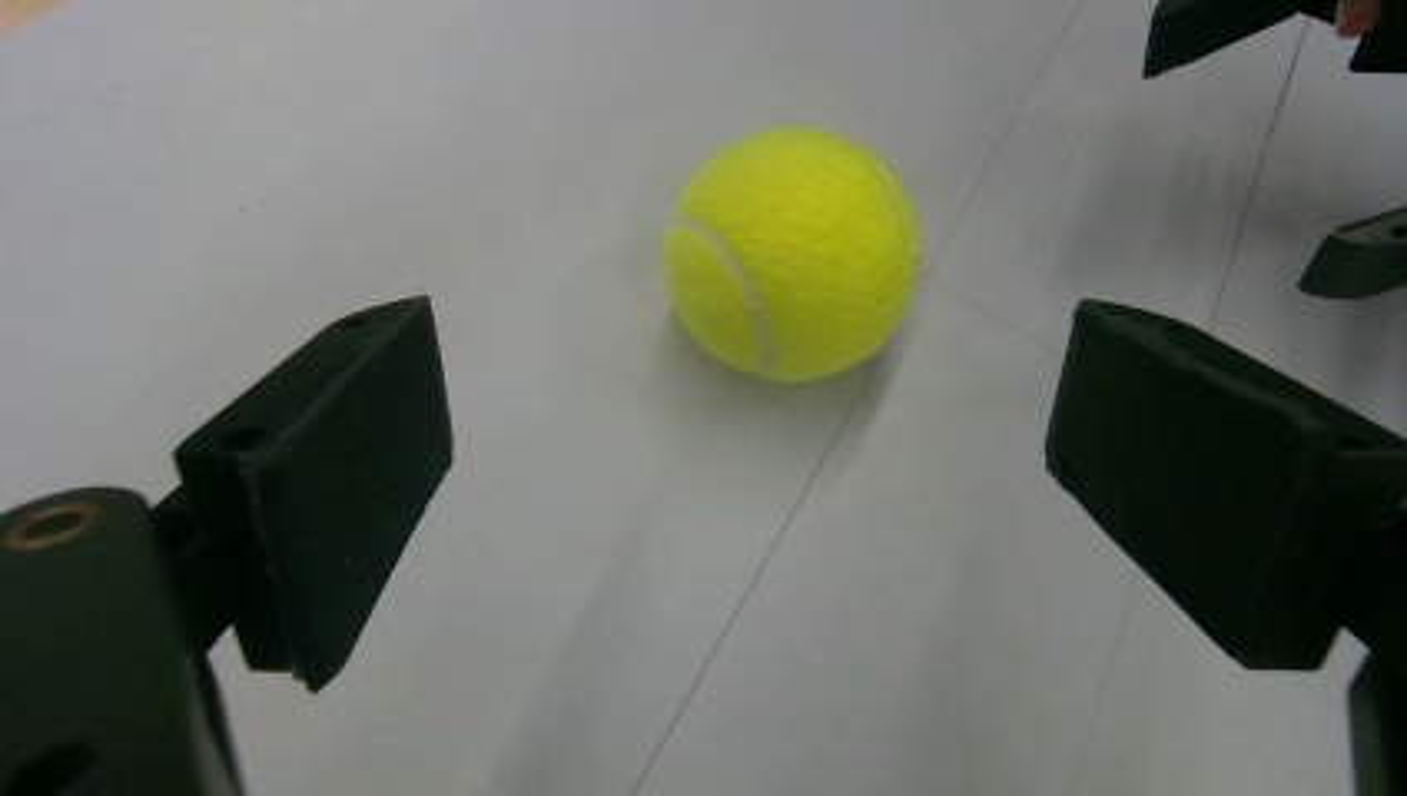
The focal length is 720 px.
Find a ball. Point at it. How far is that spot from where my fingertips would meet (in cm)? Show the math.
Where the fingertips would meet: pixel (735, 367), depth: about 10.8 cm
Ball: pixel (794, 253), depth: about 16.3 cm
Forward = object depth - fingertip depth = 16.3 - 10.8 = 5.5 cm
Right of the fingertips: about 1.6 cm
Down from the fingertips: about -2.8 cm
Straight-line distance = sqrt(forward^2 + right^2 + down^2) = sqrt(5.5^2 + 1.6^2 + (-2.8)^2) = 6.4 cm
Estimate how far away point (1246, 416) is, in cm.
6.8
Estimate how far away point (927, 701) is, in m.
0.180
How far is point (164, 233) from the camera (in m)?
0.208
